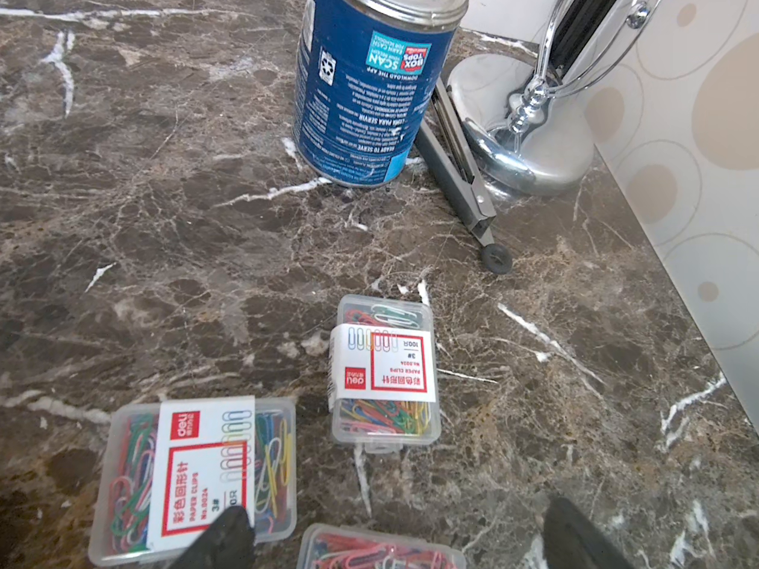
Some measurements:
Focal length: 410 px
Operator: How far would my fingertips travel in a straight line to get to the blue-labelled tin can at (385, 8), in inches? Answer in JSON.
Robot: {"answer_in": 7.9}
